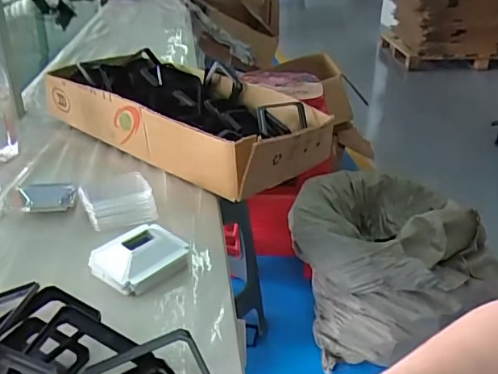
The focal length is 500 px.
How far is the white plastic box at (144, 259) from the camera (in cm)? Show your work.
Endpoints: (101, 280), (179, 237)
Physical size: about 8.4 cm
Size in the image = sqrt((179 - 101)^2 + (280 - 237)^2) = 89 px
Depth = focal length * physical size / size in the image = 500 * 8.4 / 89 = 47.2 cm
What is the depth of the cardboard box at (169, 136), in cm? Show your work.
Endpoints: (47, 105), (334, 124)
Physical size: about 41.9 cm
Size in the image = sqrt((334 - 47)^2 + (124 - 105)^2) = 288 px
Depth = focal length * physical size / size in the image = 500 * 41.9 / 288 = 72.7 cm
